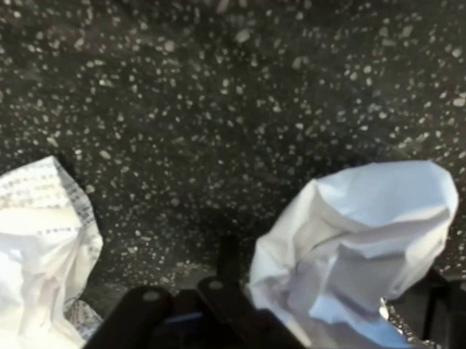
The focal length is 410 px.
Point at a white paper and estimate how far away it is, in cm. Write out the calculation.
Position in the image: (352, 244)
Endpoints: (274, 224), (424, 274)
Size in pixels = √((424 − 274)² + (274 − 224)²) = 158 px
Real size ≈ 5.0 cm
Distance from the camera = focal length × real size ÷ size in pixels = 410 × 5.0 ÷ 158 = 13.0 cm
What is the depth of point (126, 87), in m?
0.131
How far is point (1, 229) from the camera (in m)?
0.141
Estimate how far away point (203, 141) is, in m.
0.141
